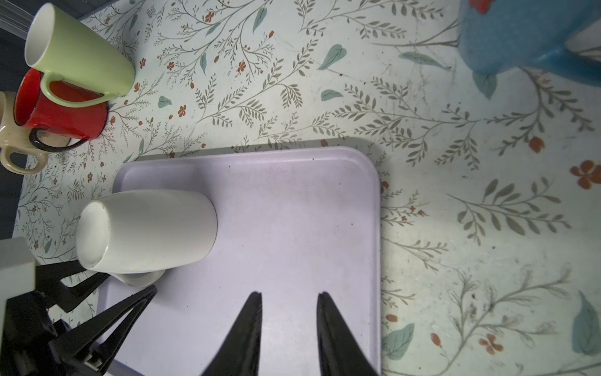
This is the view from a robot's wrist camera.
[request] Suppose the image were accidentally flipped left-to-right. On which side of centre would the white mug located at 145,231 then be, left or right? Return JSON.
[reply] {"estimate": "right"}
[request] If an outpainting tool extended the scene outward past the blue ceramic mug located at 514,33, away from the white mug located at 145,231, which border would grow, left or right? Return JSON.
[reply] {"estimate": "right"}
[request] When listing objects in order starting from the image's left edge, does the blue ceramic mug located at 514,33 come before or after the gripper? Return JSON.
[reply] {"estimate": "after"}
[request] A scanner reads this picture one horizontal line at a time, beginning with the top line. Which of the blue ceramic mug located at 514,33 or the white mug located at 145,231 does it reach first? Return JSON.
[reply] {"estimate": "the blue ceramic mug"}
